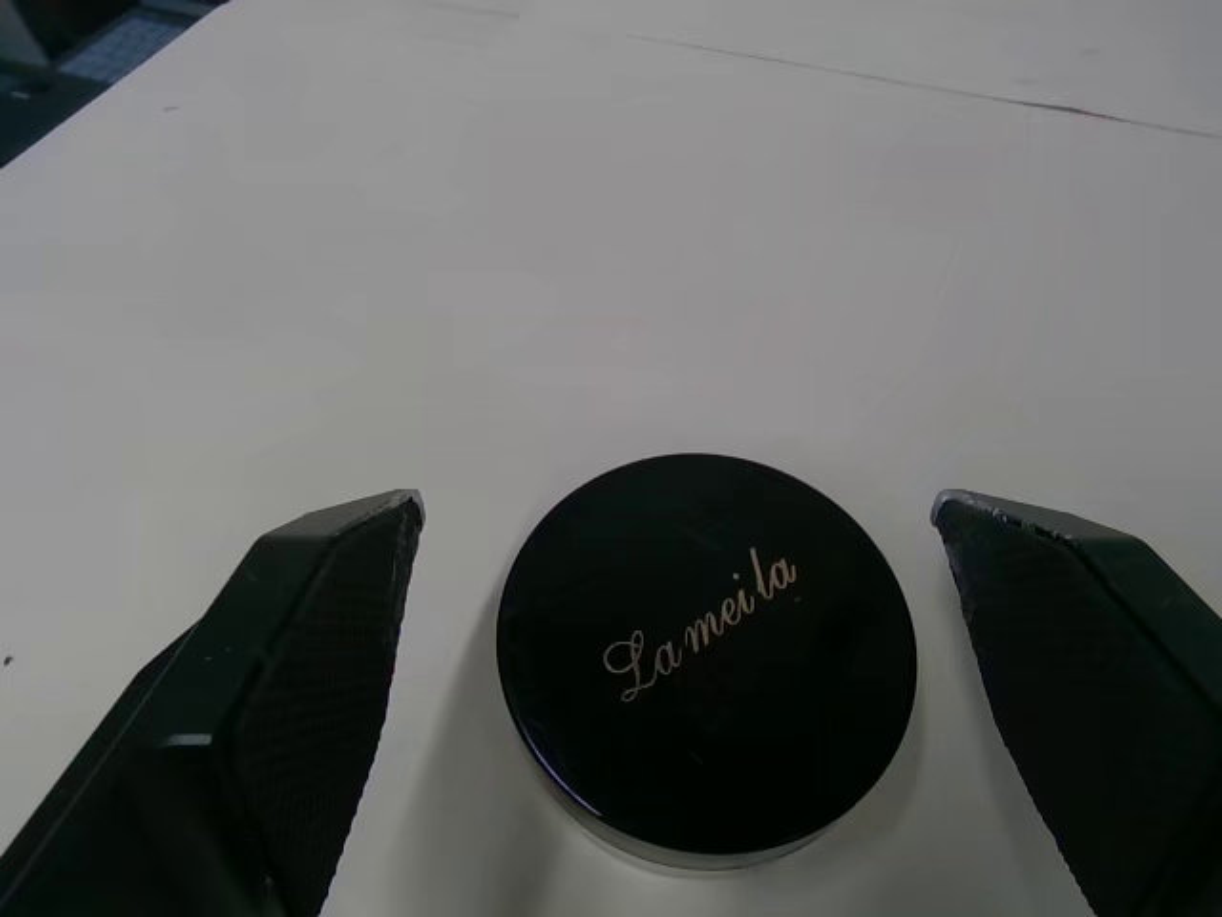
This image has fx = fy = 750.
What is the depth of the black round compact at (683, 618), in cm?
9.6
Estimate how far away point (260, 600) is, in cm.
6.5
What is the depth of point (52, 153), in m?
0.210
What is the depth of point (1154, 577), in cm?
6.8
